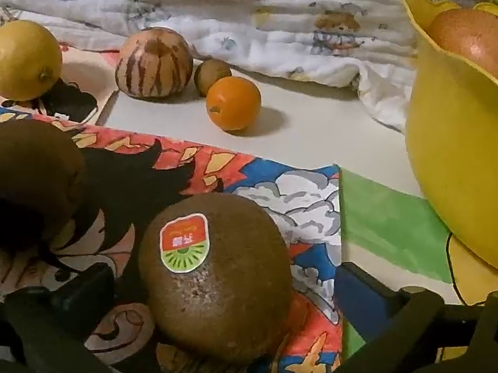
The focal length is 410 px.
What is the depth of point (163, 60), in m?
0.255
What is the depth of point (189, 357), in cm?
14.5
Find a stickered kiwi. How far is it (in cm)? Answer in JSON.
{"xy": [218, 278], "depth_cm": 12.9}
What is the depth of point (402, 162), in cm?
25.3
